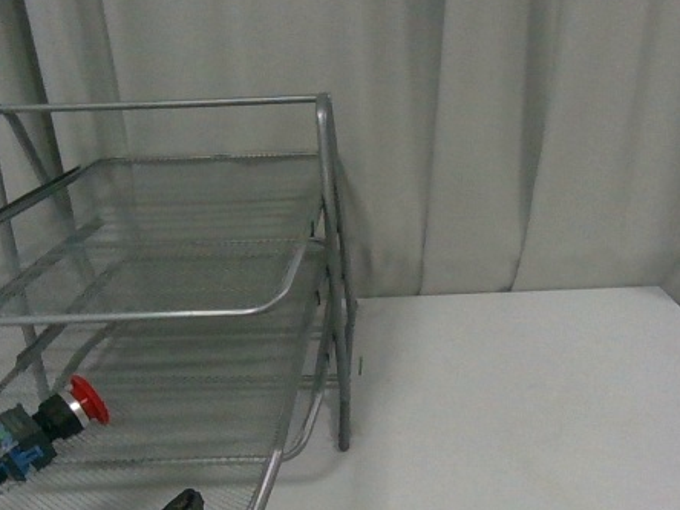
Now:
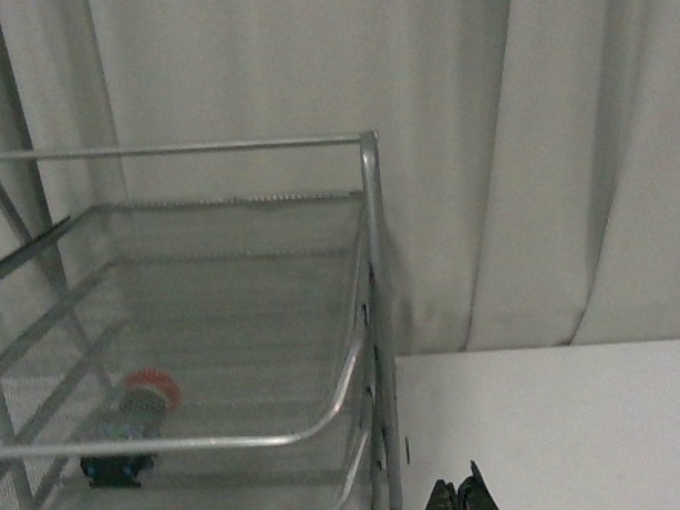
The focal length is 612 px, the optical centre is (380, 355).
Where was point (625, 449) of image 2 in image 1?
[541, 367]
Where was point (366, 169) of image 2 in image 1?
[320, 123]
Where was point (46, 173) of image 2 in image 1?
[60, 130]
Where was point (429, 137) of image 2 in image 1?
[383, 104]
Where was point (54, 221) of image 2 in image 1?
[66, 170]
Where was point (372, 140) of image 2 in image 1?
[326, 99]
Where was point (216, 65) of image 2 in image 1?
[204, 40]
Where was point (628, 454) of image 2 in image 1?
[543, 370]
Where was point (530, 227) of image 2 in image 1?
[470, 184]
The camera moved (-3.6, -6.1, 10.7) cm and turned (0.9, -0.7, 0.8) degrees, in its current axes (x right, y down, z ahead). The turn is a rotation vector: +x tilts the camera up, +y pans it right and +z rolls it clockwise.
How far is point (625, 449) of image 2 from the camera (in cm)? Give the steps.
Match in image 1: (541, 367)
Lens distortion: small
With the camera's turn undone = (541, 367) rotated by (-0.9, 0.7, -0.8) degrees = (549, 374)
Disparity in x = 549 - 625 = -76 px
Pixels from centre = 549 - 380 = 169 px
Depth = (focal length * move right - pixels from centre * move ahead) / disparity = (612 * (-3.6) - 169 * 10.7) / (-76) = (-2203.2 - 1808.3) / (-76) = -4011.5 / (-76) = 52.8 cm
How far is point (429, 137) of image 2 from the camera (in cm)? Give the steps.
Match in image 1: (383, 104)
Lens distortion: small
With the camera's turn undone = (383, 104) rotated by (-0.9, 0.7, -0.8) degrees = (387, 115)
Disparity in x = 387 - 429 = -42 px
Pixels from centre = 387 - 380 = 7 px
Depth = (focal length * move right - pixels from centre * move ahead) / disparity = (612 * (-3.6) - 7 * 10.7) / (-42) = (-2203.2 - 74.9) / (-42) = -2278.1 / (-42) = 54.2 cm
